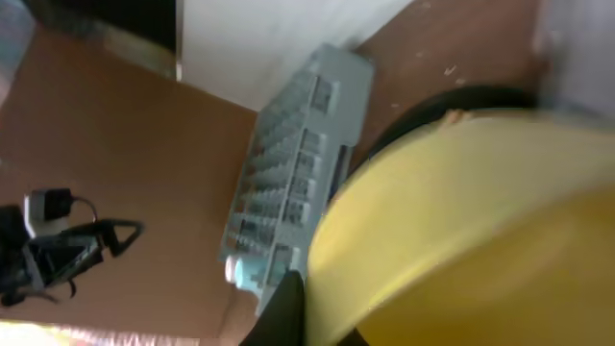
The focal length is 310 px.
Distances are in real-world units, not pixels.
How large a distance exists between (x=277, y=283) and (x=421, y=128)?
0.30m

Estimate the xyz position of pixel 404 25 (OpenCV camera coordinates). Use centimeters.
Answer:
(16.6, -24.5, 51.9)

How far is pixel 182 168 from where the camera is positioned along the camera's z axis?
96.7 cm

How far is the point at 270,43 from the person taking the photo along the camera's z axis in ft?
2.42

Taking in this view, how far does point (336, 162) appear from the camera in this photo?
0.52 meters

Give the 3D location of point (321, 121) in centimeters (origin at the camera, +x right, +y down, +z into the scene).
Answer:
(2.8, -8.4, 52.1)

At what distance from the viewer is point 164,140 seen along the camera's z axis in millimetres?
952

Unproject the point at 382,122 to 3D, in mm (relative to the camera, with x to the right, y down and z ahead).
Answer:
(122, -77, 486)

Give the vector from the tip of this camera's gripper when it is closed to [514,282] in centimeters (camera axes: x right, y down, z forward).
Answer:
(8.0, 0.7, 2.3)

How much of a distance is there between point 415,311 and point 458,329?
0.79 inches

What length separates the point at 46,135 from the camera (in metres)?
0.84

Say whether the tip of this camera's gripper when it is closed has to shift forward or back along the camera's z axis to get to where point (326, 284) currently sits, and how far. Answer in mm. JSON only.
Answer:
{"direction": "back", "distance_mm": 22}

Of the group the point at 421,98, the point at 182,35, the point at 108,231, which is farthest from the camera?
the point at 182,35

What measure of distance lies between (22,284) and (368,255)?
56.1 centimetres

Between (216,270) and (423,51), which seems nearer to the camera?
(423,51)

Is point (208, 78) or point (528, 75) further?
point (208, 78)

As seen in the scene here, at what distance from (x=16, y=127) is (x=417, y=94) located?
1003 millimetres

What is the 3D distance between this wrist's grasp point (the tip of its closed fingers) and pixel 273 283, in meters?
0.39

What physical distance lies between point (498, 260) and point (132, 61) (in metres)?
1.06

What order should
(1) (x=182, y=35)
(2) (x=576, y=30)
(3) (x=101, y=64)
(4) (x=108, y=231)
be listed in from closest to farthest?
(2) (x=576, y=30), (4) (x=108, y=231), (1) (x=182, y=35), (3) (x=101, y=64)

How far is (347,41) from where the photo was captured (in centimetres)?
66.4

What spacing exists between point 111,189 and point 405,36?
2.839 ft

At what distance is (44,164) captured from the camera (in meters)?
0.84

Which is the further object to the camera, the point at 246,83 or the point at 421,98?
the point at 246,83

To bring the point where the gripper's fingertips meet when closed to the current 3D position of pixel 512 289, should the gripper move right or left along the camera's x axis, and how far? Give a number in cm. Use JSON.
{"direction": "right", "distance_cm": 8.0}

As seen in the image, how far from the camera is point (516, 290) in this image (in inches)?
4.65

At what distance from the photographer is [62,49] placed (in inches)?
34.16
